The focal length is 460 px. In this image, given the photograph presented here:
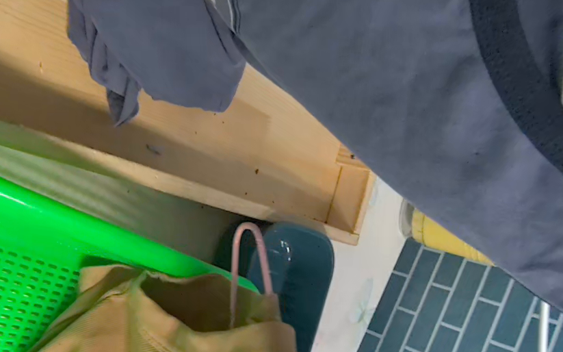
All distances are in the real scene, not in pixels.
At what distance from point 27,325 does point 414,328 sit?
0.721 metres

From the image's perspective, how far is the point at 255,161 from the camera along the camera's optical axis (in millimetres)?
525

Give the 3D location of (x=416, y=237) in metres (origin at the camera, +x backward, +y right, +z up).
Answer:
(-0.854, 0.231, -0.108)

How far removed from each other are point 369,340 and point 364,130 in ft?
2.446

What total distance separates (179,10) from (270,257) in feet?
1.073

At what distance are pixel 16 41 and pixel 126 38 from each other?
0.080 meters

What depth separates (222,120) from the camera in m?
0.480

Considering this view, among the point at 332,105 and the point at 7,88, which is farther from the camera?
the point at 7,88

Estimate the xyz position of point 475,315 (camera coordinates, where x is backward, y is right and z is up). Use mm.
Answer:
(-854, 335, -236)

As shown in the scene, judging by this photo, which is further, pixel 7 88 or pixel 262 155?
pixel 262 155

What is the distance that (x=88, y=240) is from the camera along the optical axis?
0.296m

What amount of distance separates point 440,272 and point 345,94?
75.1 centimetres

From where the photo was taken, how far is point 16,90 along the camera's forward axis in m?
0.318

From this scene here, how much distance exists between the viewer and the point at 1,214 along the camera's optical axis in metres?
0.263

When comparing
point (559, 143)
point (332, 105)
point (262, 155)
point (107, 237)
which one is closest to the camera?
point (559, 143)

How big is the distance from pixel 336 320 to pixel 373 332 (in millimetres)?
172

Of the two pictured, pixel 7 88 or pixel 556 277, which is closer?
pixel 556 277

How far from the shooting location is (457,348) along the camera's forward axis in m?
0.839

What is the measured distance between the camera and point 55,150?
31.0 centimetres

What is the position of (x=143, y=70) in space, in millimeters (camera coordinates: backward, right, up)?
(-340, -106, 72)

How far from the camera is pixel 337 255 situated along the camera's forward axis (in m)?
0.725

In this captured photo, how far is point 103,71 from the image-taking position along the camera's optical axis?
0.348m

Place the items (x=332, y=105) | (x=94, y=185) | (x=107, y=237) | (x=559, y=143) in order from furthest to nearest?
1. (x=94, y=185)
2. (x=107, y=237)
3. (x=332, y=105)
4. (x=559, y=143)
